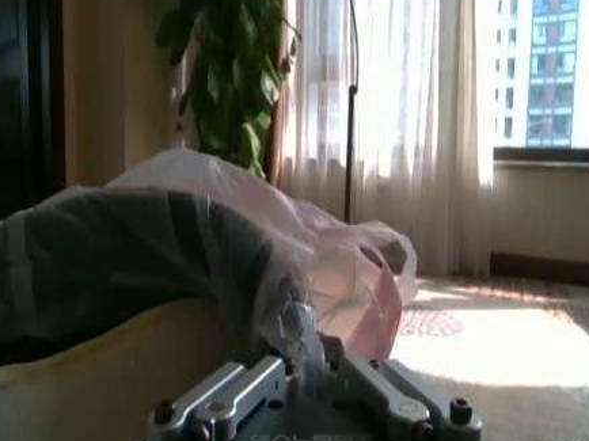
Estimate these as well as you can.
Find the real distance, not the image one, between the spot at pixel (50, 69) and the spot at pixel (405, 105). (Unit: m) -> Roughly 1.99 meters
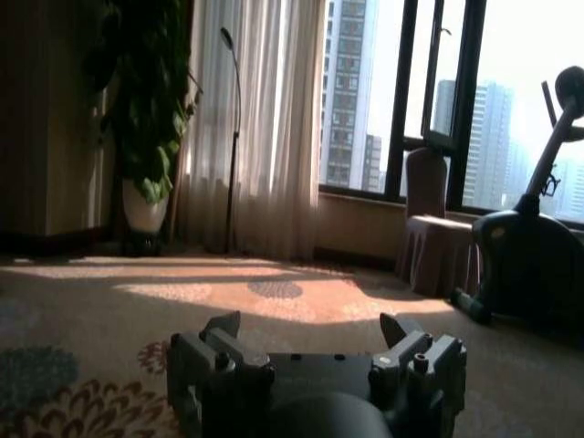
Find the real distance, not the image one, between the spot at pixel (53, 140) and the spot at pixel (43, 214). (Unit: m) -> Roughly 0.37 meters
